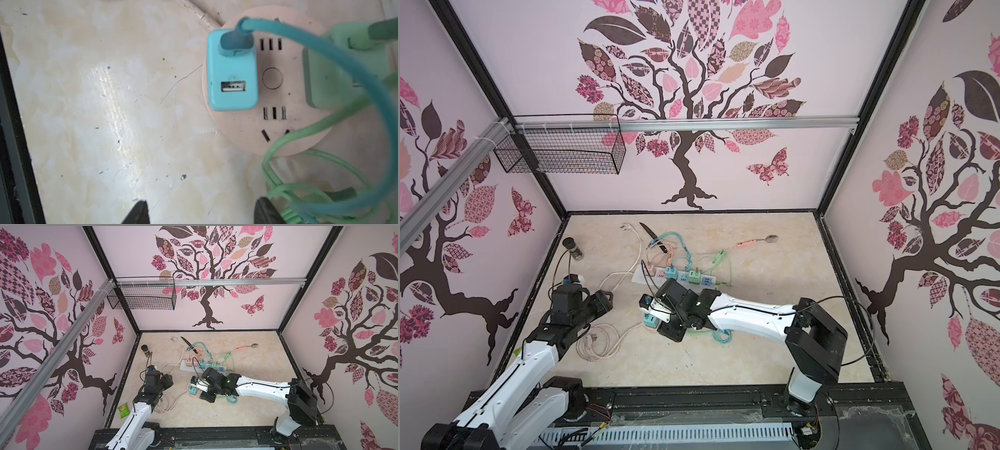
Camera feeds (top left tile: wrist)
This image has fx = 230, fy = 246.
Work out how far left or right the boxy light teal plug at pixel (231, 70) is from the claw.

Right: 14 millimeters

would 90 millimeters of forward travel leave the gripper short of the boxy light teal plug at pixel (231, 70)

No

